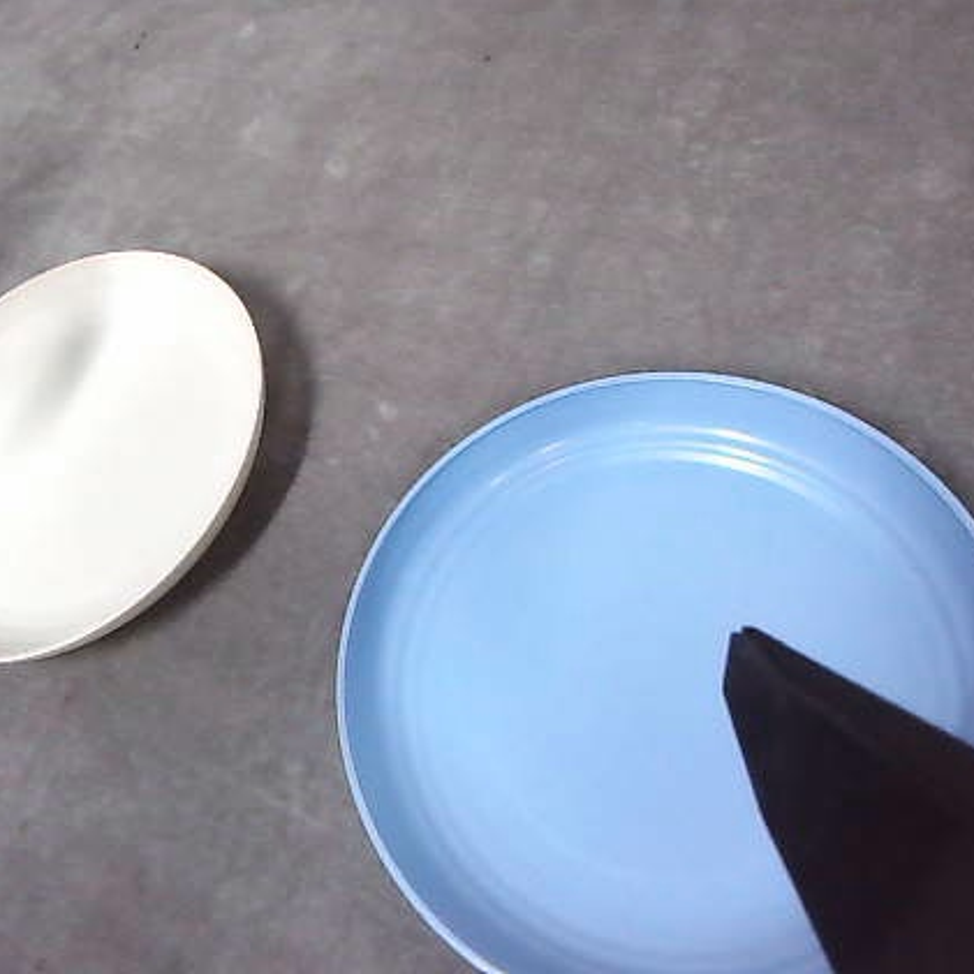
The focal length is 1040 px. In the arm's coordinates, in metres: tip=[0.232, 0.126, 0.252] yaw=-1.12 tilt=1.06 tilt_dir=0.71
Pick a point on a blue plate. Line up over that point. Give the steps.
Blue plate: at (688, 660)
Spot straight below the gripper: (679, 971)
Error right in the picture ≈ 0.019 m
Error up in the picture ≈ 0.085 m
Picture right, in the arm's axes = (cos(yaw), sin(yaw)) = (cos(-1.12), sin(-1.12)) = (0.436, -0.900)
Picture up, in the arm's axes = (-sin(yaw), cos(yaw)) = (0.900, 0.436)
Move = error right × picture right + error up × picture up = 0.019 × (0.436, -0.900) + 0.085 × (0.900, 0.436) = (0.085, 0.020) m
Target = tip + move = (0.232, 0.126) + (0.085, 0.020) = (0.317, 0.146) m
Length of the move = √(0.085² + 0.020²) = 0.087 m
Already lined up (within 0.02 m)? 0.087 ≥ 0.02, so no
